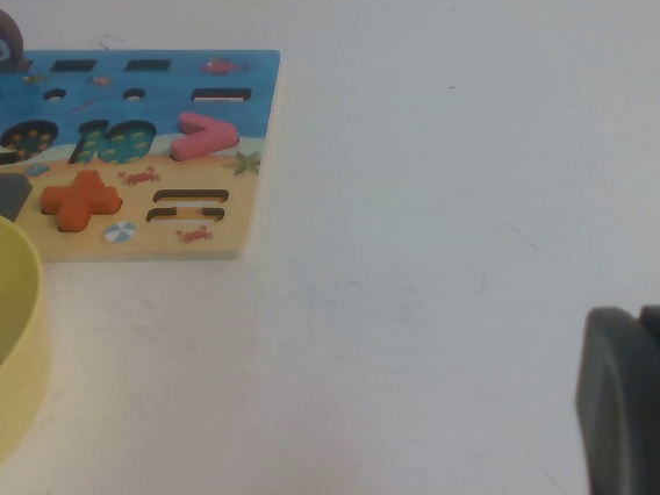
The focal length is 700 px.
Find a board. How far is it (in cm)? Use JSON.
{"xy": [133, 149], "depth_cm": 36.1}
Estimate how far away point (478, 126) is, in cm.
37.6
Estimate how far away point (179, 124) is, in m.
0.38
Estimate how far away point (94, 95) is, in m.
0.40
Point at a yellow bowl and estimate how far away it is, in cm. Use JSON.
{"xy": [24, 332], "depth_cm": 22.5}
